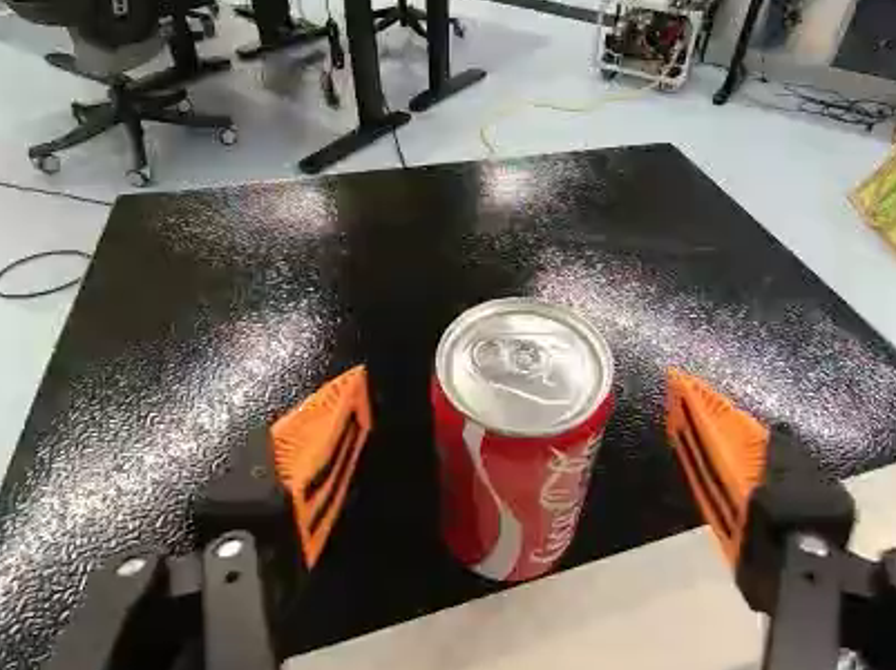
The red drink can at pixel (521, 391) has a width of 5 cm.
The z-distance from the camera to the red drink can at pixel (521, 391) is 16 cm.
